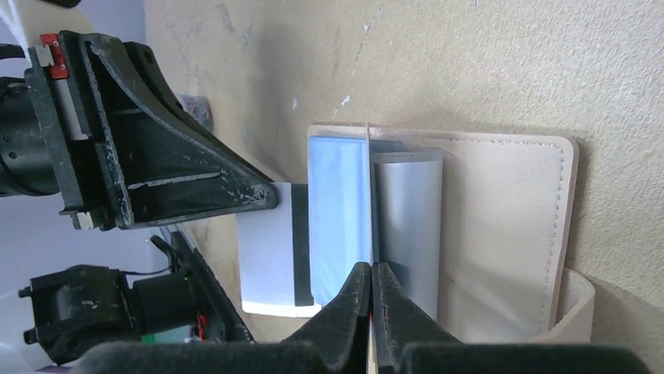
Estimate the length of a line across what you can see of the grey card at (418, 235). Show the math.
Actual size: about 2.5 cm
Edges: (378, 236), (441, 235)
Size in pixels = sqrt((441 - 378)^2 + (236 - 235)^2) = 63 px
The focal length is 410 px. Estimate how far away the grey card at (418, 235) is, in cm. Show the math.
Depth = focal length * actual size / size in pixels = 410 * 2.5 / 63 = 16.3 cm
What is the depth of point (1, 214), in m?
0.57
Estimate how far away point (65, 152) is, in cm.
19.9
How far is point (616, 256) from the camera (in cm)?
11.8
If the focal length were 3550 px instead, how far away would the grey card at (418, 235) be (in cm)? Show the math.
Depth = focal length * actual size / size in pixels = 3550 * 2.5 / 63 = 140.9 cm
